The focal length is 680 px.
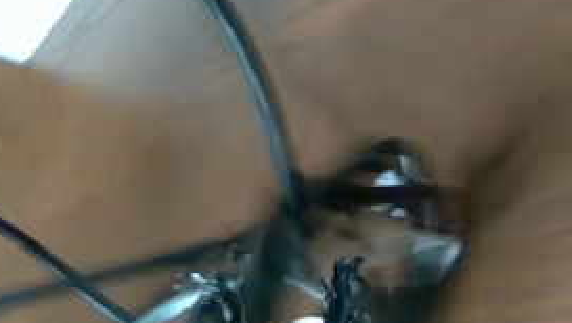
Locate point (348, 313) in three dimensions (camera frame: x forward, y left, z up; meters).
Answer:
(0.082, -0.007, -0.017)

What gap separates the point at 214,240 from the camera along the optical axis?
14.92 inches

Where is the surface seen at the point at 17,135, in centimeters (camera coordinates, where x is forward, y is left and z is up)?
(93.9, 37.5, 3.7)

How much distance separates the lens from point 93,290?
0.502 m

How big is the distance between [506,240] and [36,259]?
547 millimetres

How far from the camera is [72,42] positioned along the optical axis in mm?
815

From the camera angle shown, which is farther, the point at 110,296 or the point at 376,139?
the point at 110,296

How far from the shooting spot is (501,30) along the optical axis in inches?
9.50

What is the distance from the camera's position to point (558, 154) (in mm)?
210

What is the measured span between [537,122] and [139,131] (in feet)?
1.205

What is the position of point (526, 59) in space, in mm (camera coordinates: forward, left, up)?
(228, -81, 34)

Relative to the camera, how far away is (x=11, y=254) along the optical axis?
2.512 ft

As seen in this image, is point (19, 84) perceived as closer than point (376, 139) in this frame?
No

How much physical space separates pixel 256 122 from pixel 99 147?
0.273 m

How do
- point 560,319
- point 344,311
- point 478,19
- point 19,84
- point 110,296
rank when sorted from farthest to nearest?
1. point 19,84
2. point 110,296
3. point 478,19
4. point 560,319
5. point 344,311

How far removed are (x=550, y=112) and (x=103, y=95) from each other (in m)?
0.496

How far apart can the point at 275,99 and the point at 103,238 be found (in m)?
0.247

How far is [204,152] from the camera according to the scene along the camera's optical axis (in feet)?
1.379

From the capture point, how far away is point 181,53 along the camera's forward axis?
0.502 meters

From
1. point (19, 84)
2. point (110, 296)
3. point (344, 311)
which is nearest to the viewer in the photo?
point (344, 311)

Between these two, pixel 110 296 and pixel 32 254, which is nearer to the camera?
pixel 110 296

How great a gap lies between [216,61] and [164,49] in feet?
0.351

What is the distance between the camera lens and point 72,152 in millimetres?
672
